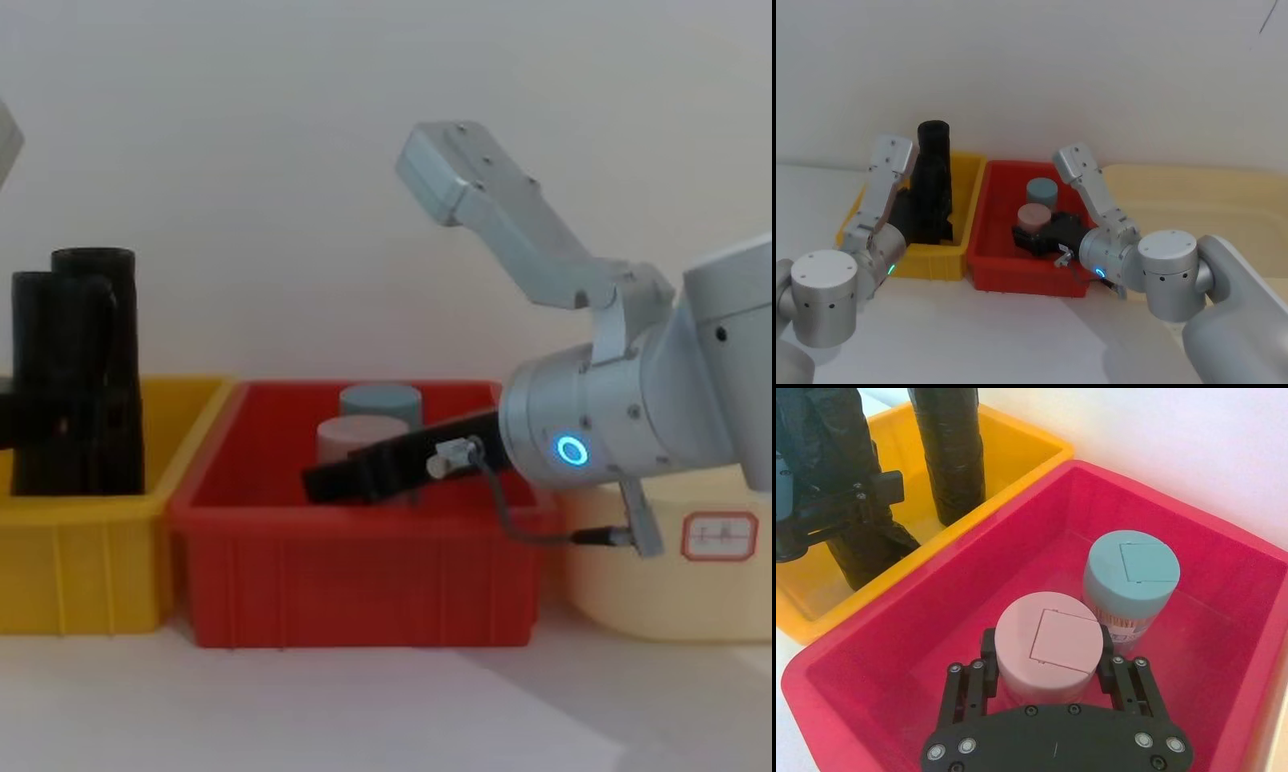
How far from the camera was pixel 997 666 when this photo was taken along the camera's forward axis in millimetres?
149

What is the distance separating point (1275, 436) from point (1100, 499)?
0.115m

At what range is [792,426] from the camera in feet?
0.456

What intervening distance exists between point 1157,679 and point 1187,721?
30 millimetres

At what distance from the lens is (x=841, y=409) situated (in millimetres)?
144

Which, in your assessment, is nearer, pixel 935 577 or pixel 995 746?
pixel 995 746

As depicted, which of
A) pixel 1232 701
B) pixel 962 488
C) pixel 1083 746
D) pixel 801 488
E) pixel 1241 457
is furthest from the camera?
pixel 962 488

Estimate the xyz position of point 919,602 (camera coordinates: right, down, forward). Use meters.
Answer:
(-0.067, 0.013, 0.185)

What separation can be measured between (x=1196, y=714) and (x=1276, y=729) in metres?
0.078

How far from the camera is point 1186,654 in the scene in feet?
0.737

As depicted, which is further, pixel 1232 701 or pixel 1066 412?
pixel 1066 412

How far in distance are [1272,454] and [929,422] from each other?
0.224 m

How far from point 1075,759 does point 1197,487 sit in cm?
22.5

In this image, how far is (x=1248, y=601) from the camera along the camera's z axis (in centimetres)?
21.3

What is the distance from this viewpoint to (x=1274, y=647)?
0.151 metres

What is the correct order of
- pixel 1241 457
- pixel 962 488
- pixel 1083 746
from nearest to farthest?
1. pixel 1083 746
2. pixel 1241 457
3. pixel 962 488

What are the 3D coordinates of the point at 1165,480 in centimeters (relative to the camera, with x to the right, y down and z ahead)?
(10.7, -8.0, 25.4)

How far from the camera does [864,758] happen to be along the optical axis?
122 mm

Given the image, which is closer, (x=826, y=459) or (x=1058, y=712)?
(x=1058, y=712)

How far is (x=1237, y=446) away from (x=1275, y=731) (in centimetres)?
18.0

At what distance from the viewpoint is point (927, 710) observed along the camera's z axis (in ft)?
0.658

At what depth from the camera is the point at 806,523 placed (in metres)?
0.156

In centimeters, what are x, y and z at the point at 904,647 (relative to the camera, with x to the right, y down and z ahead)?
(-8.1, 4.2, 19.6)
